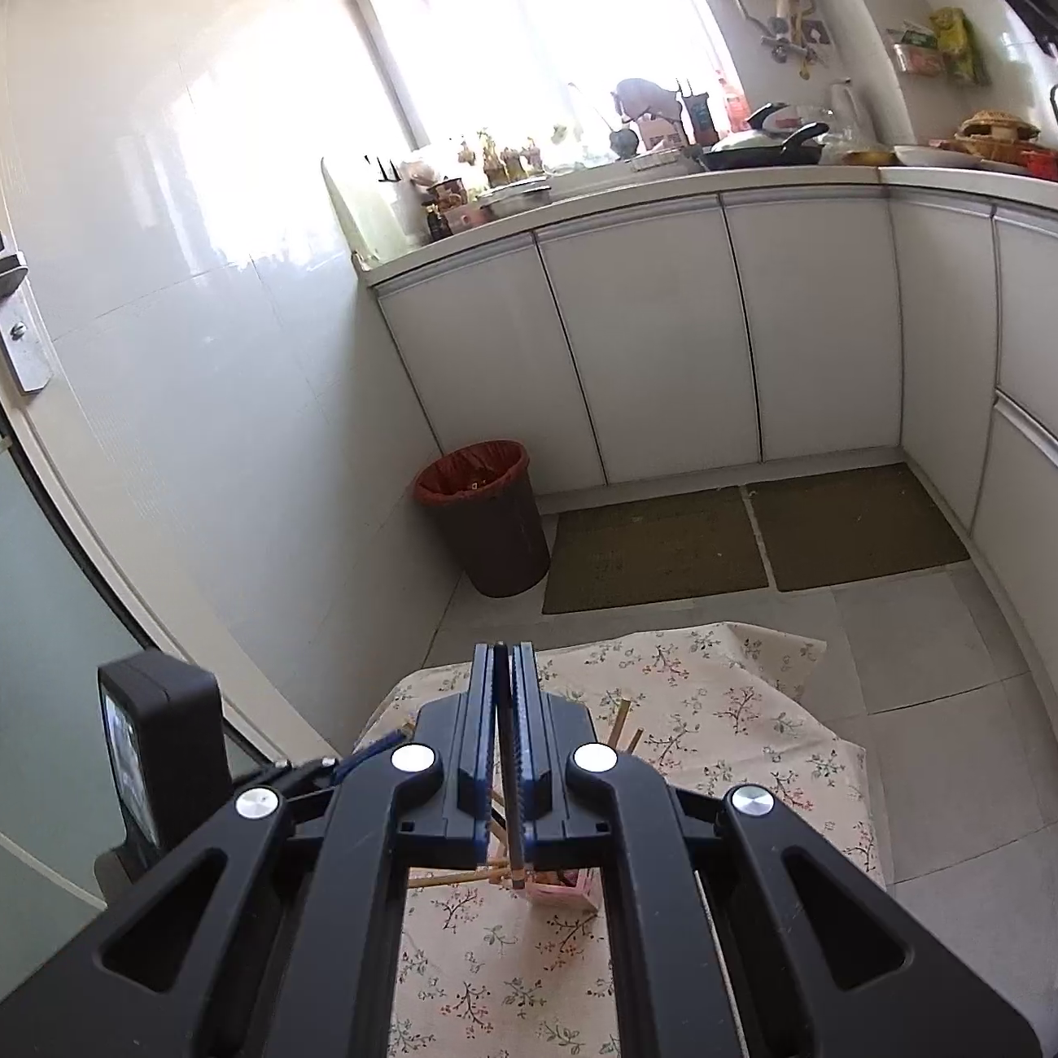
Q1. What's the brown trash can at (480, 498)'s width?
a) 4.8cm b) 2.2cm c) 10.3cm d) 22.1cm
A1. d) 22.1cm

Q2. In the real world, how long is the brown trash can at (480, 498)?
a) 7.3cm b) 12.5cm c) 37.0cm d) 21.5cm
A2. c) 37.0cm

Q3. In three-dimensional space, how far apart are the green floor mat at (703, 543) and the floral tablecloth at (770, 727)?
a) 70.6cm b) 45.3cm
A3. a) 70.6cm

